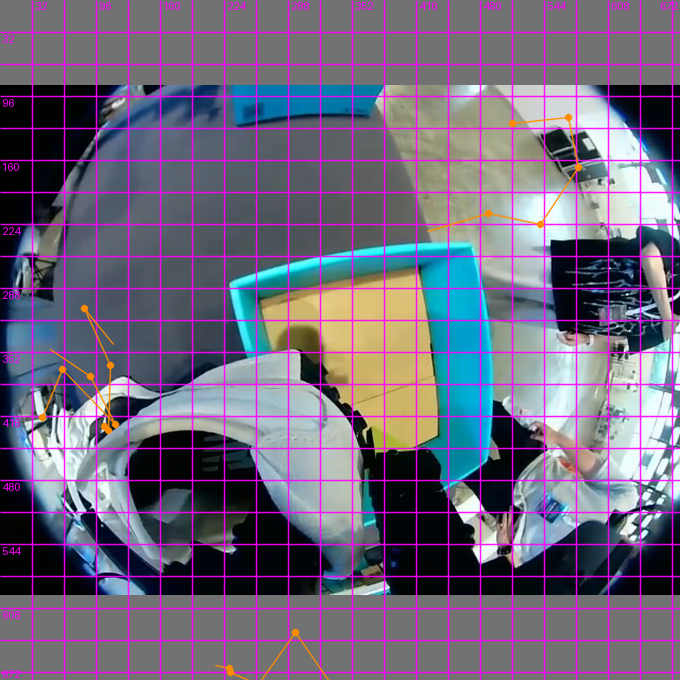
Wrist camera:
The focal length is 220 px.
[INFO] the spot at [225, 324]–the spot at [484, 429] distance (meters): 0.457
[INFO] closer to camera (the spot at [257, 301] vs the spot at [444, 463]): spot at [257, 301]
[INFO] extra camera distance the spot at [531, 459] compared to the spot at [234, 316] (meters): 0.273
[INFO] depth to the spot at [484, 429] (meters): 0.312
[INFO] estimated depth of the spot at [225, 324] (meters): 0.309
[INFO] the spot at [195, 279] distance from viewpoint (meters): 0.284
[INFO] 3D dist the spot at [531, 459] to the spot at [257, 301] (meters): 1.016
